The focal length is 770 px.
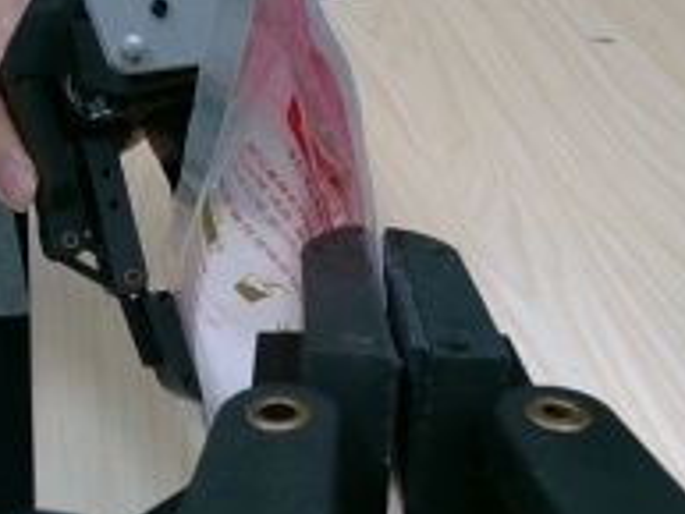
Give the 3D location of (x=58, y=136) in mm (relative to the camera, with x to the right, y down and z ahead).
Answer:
(-85, -36, 226)

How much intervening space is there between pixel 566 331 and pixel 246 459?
0.32 metres

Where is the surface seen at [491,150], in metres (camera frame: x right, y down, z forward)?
(0.085, -0.061, 0.447)

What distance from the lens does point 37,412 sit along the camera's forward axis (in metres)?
0.34

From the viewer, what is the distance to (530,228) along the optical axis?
0.41 m

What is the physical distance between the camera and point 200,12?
201mm

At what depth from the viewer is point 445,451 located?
8.0cm

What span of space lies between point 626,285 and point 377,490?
1.080 feet

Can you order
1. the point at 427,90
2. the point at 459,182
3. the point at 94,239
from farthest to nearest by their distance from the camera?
the point at 427,90, the point at 459,182, the point at 94,239

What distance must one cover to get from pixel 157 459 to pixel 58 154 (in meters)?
0.15

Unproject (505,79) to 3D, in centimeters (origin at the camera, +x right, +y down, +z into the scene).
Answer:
(10.3, -11.2, 49.0)

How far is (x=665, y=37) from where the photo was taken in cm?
52.0

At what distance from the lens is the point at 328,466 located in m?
0.07

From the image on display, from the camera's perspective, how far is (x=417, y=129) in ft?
1.51

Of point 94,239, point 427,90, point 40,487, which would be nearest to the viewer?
point 94,239

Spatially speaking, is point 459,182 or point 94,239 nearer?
point 94,239

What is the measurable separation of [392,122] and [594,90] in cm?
12.9

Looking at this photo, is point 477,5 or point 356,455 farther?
point 477,5

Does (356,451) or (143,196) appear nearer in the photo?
(356,451)

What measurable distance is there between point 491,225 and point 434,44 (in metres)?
0.17

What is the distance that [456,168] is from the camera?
437 millimetres

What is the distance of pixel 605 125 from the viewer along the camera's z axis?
460 mm

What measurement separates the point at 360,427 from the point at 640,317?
320mm
